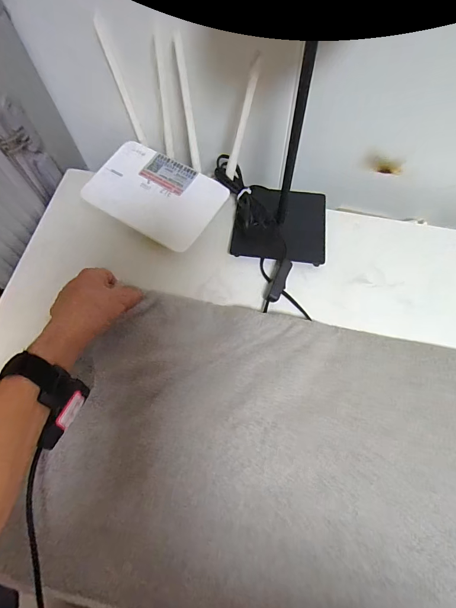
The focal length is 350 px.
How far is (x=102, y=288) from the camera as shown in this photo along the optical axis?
0.378 meters

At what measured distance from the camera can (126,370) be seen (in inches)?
16.30

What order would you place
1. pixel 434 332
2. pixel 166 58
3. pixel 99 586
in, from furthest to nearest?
pixel 434 332 → pixel 166 58 → pixel 99 586

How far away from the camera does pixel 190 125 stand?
47.0 centimetres

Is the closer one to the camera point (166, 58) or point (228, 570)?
point (228, 570)

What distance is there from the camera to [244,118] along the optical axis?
427 mm

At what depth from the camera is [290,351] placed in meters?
0.415

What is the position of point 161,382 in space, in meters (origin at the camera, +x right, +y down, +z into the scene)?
(-0.077, 0.092, 0.410)

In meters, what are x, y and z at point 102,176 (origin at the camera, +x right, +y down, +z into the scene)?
(-0.189, -0.192, 0.527)

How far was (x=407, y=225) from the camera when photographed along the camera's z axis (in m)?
0.505

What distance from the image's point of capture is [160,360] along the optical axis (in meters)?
0.419

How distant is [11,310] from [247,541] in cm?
39.1

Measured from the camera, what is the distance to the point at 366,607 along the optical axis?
0.326 metres

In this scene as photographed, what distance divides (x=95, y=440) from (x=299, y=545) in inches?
9.40

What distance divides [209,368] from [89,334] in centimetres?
14.1

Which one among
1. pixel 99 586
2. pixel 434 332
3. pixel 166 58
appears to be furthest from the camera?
pixel 434 332

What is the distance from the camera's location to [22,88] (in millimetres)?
445

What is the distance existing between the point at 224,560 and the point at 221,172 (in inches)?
18.40

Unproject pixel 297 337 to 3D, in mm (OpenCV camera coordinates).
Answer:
(83, 40, 420)

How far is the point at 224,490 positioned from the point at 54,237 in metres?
0.393

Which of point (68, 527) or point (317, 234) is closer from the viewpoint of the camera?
point (68, 527)

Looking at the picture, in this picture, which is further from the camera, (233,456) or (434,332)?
(434,332)

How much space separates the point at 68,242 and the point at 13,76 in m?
0.205
